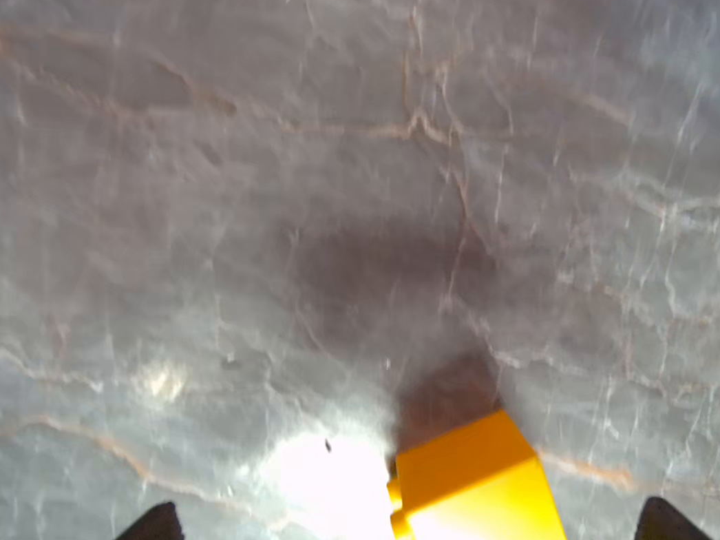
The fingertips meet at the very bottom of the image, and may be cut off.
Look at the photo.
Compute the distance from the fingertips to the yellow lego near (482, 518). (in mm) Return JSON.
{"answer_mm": 37}
